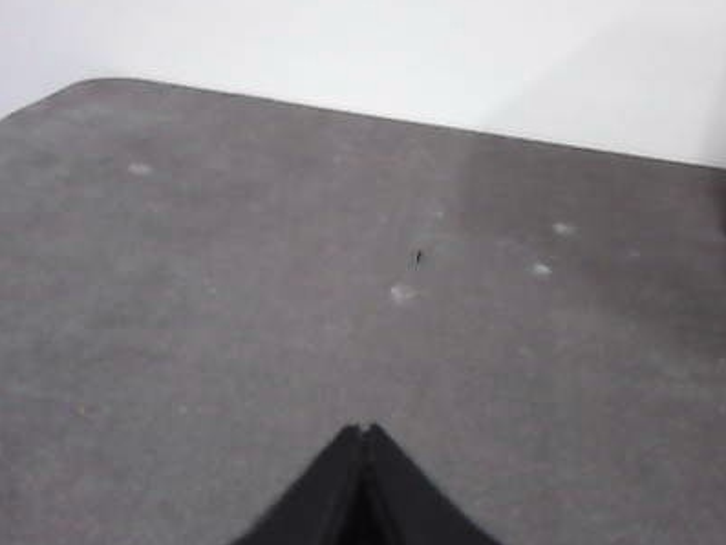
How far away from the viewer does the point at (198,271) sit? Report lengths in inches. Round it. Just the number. 18
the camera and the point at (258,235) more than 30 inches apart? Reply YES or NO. NO
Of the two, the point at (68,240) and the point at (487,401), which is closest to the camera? point at (487,401)
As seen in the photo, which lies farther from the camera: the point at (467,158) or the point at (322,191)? point at (467,158)
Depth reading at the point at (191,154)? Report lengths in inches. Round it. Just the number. 25
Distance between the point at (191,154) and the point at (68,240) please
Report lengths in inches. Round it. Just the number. 7
